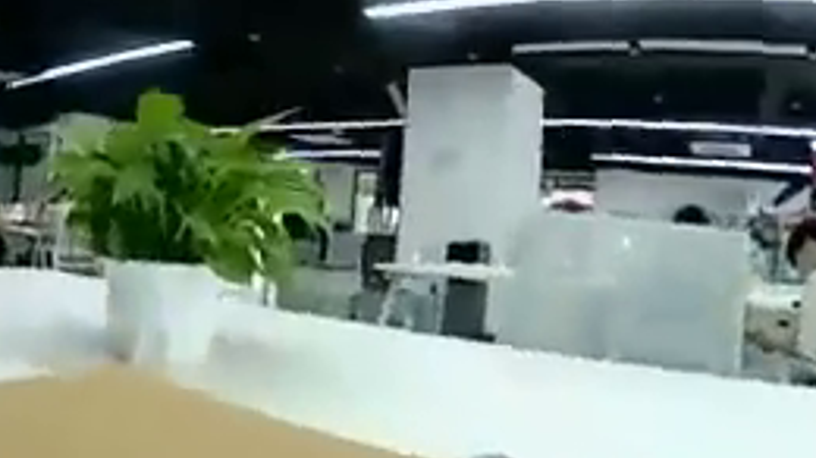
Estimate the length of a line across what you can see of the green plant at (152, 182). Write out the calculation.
Real size ~ 30.5 cm
Edge pixels: (70, 147), (290, 240)
Size in pixels = sqrt((290 - 70)**2 + (240 - 147)**2) = 239 px
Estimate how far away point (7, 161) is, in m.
5.299
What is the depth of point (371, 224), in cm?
570.0
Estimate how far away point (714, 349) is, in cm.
94.7
